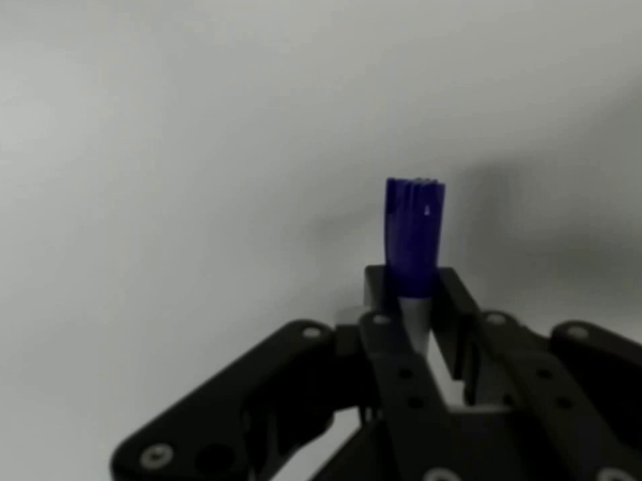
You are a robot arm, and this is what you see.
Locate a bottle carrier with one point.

I can't find the bottle carrier in this picture.

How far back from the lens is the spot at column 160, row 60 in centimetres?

19.1 centimetres.

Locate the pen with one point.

column 415, row 230

